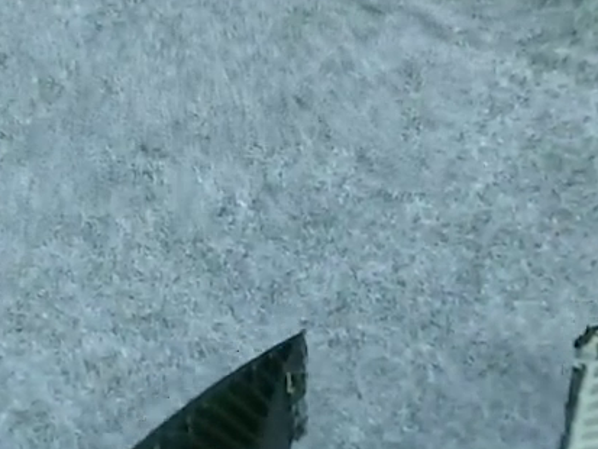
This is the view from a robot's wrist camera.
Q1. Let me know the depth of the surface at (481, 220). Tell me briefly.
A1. The distance between the lens and the surface at (481, 220) is 5.4 inches.

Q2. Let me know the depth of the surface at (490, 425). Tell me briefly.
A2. The distance between the lens and the surface at (490, 425) is 5.4 inches.

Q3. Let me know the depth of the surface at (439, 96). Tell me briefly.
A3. The distance between the lens and the surface at (439, 96) is 5.6 inches.

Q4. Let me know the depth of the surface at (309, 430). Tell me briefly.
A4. The distance between the lens and the surface at (309, 430) is 5.9 inches.

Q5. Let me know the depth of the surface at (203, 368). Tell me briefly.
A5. The distance between the lens and the surface at (203, 368) is 6.3 inches.

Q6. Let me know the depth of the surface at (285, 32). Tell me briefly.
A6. The distance between the lens and the surface at (285, 32) is 6.1 inches.

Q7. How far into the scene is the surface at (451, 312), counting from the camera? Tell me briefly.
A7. The surface at (451, 312) lies at roughly 5.5 inches from the camera.

